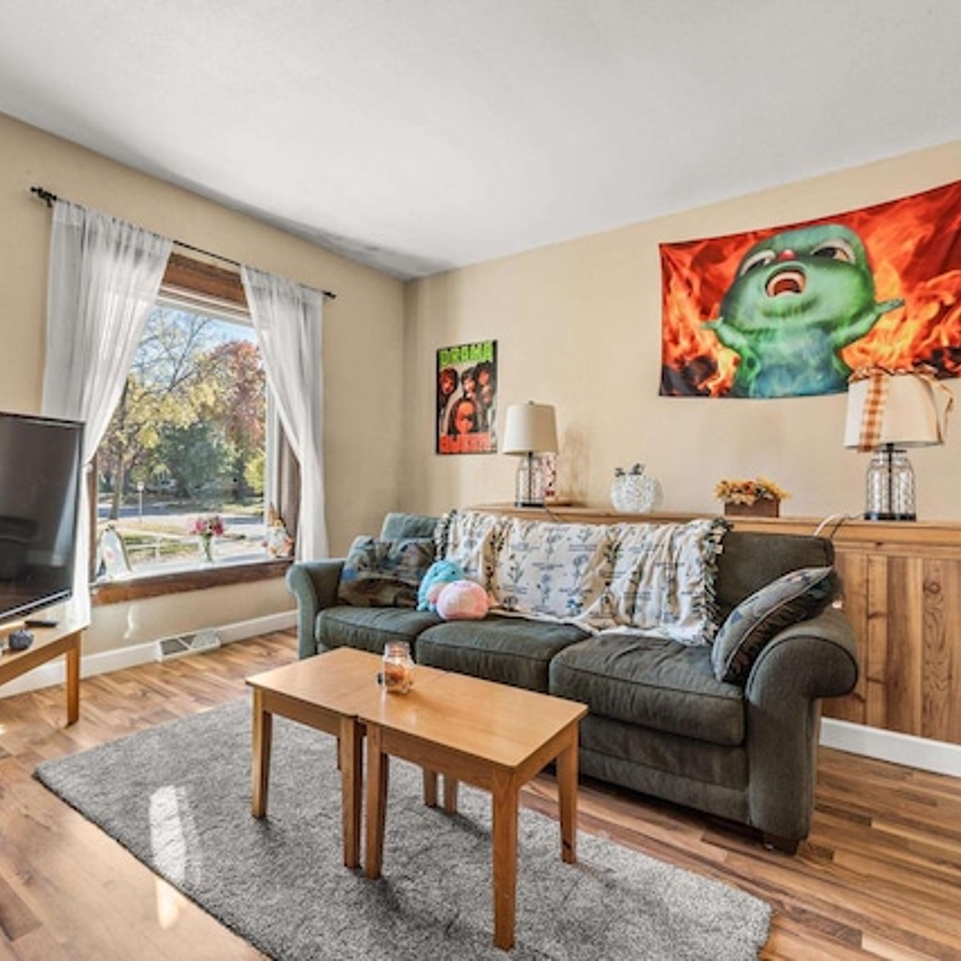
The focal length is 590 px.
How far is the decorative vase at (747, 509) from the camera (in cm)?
285.7
